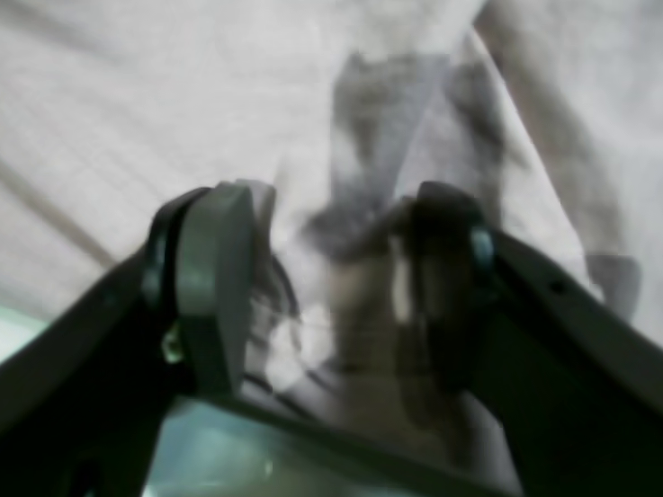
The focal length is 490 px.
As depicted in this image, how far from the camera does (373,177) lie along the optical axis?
0.378ft

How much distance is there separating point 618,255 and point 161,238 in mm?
106

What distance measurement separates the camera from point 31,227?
0.386ft

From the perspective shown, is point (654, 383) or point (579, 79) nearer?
point (654, 383)

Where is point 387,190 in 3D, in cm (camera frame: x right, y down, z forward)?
(1.3, -1.4, 11.8)

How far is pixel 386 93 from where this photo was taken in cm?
11.5

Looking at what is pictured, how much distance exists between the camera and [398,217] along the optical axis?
119 millimetres

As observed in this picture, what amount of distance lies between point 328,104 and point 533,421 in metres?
0.08

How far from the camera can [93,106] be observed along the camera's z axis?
0.12 m

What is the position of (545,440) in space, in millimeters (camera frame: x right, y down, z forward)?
(32, 29, 74)

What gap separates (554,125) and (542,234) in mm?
27

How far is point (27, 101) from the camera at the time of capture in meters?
0.11

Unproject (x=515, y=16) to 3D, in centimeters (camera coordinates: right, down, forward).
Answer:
(4.5, -5.7, 11.9)

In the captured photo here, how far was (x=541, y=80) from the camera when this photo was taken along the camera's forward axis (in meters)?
0.12

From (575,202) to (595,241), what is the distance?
0.01m

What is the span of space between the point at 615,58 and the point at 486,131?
0.04 m

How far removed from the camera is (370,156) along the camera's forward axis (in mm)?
115

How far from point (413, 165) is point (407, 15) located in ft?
0.12

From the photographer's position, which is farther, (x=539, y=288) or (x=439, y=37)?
(x=439, y=37)

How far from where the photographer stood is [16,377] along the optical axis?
6.2 centimetres

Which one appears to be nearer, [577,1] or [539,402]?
[539,402]
